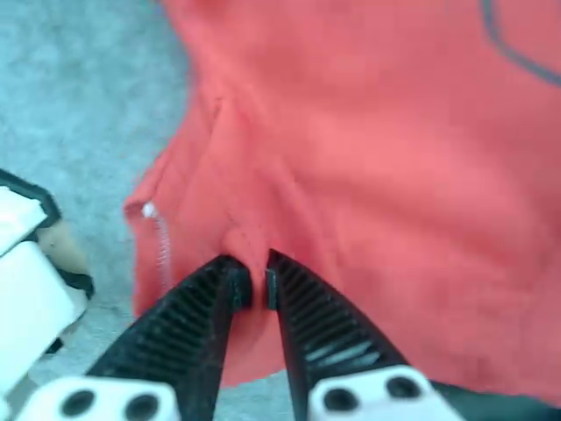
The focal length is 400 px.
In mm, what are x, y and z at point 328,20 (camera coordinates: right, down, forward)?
(16, -56, 121)

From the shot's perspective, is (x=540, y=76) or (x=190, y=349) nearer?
(x=190, y=349)

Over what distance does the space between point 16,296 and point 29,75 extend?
89 mm

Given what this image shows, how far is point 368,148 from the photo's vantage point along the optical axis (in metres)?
0.136

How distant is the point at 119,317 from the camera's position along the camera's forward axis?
0.212 m

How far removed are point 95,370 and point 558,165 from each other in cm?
14.4

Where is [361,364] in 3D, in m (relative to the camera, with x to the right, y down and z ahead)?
(0.018, 0.033, 0.084)

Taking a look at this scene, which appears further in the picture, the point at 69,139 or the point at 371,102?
the point at 69,139

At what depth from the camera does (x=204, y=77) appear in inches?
5.34

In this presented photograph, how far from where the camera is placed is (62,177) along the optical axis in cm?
17.3

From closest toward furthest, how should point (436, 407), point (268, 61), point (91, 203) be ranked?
point (436, 407)
point (268, 61)
point (91, 203)

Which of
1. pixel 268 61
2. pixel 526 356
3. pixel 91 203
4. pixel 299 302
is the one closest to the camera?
pixel 299 302

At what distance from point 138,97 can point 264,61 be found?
51 millimetres

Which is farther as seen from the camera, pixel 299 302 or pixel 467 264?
pixel 467 264

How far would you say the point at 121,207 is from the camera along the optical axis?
0.176 metres

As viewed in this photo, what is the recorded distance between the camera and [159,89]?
5.74 inches

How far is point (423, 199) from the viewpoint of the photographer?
140 millimetres

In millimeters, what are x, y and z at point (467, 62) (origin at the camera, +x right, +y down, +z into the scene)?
(58, -43, 121)

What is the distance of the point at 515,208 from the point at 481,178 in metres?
0.016

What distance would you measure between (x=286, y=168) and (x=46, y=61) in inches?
3.83

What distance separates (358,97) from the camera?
0.131 m

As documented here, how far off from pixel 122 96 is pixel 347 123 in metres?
0.084

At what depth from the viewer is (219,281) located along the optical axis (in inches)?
4.51
